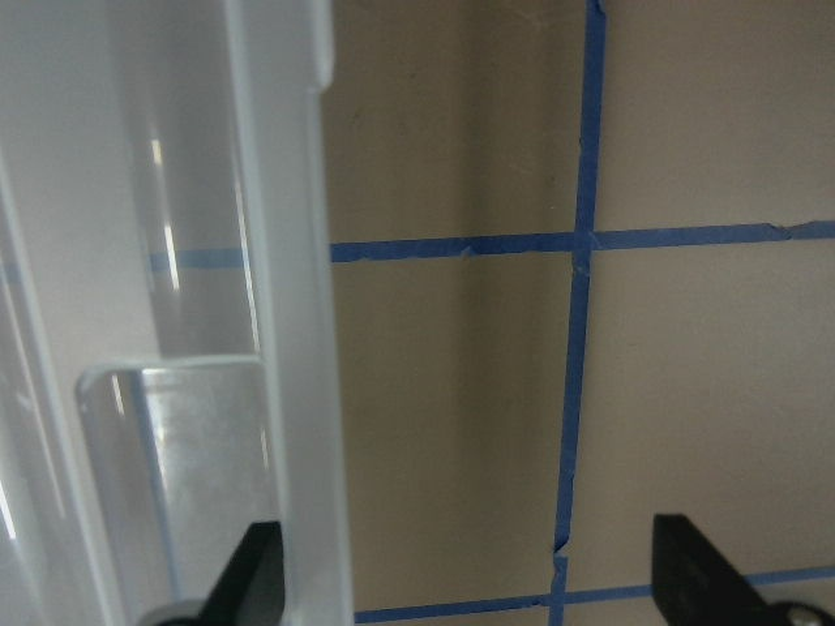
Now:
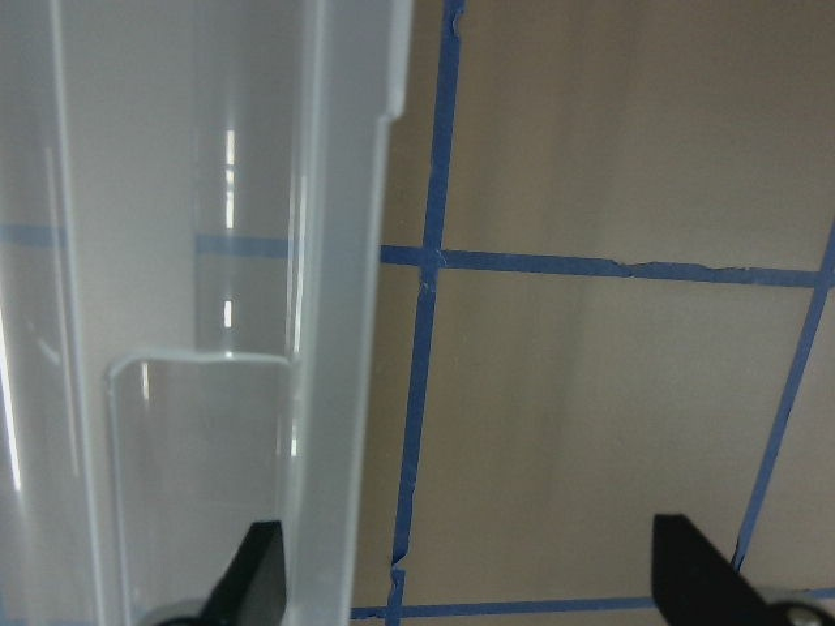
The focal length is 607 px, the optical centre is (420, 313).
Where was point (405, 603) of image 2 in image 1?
[568, 589]
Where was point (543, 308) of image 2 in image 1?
[700, 281]
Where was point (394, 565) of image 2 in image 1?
[557, 552]
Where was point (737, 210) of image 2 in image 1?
out of view
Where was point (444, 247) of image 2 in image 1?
[596, 228]
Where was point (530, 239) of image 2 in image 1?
[684, 211]
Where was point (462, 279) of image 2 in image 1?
[616, 260]
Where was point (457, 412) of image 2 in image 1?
[615, 395]
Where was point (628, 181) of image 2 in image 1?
[784, 141]
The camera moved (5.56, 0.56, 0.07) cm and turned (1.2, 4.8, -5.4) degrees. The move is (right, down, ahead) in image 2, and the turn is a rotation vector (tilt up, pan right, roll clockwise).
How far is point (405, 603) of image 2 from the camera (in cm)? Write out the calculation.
Same point in image 1: (568, 589)
Lens distortion: small
Corrected for the turn = (568, 589) rotated by (-1.2, -4.8, 5.4) degrees = (489, 611)
Shift in x = 489 - 405 = 84 px
Pixels from centre = 489 - 420 = 69 px
Depth = (focal length * move right - pixels from centre * move ahead) / shift = (607 * 5.56 - 69 * 0.07) / 84 = (3374.92 - 4.83) / 84 = 3370.09 / 84 = 40.1 cm
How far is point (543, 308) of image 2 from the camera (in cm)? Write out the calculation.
Same point in image 1: (700, 281)
Lens distortion: small
Corrected for the turn = (700, 281) rotated by (-1.2, -4.8, 5.4) degrees = (642, 318)
Shift in x = 642 - 543 = 99 px
Pixels from centre = 642 - 420 = 222 px
Depth = (focal length * move right - pixels from centre * move ahead) / shift = (607 * 5.56 - 222 * 0.07) / 99 = (3374.92 - 15.54) / 99 = 3359.38 / 99 = 33.9 cm
